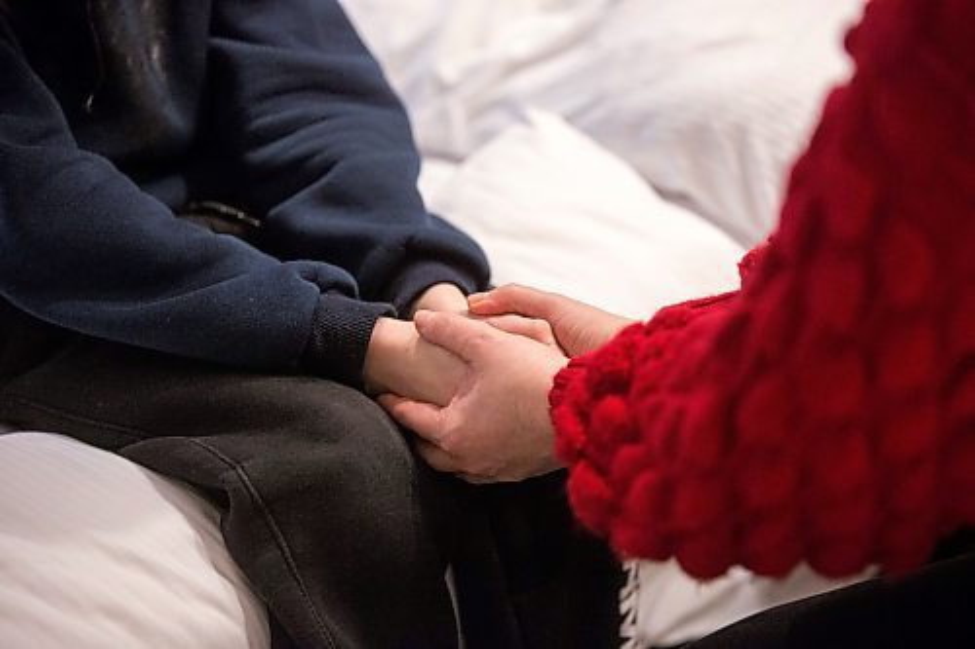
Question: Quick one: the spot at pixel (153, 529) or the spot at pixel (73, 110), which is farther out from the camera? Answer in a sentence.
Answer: That would be the spot at pixel (73, 110).

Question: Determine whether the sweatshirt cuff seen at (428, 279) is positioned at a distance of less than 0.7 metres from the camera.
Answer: nope

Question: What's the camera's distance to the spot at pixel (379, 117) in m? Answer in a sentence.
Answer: I'd say 1.8 metres.

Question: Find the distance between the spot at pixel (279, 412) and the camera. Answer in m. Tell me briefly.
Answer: Approximately 1.5 metres.

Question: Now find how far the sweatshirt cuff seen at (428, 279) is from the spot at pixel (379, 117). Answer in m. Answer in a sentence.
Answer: I'd say 0.2 metres.

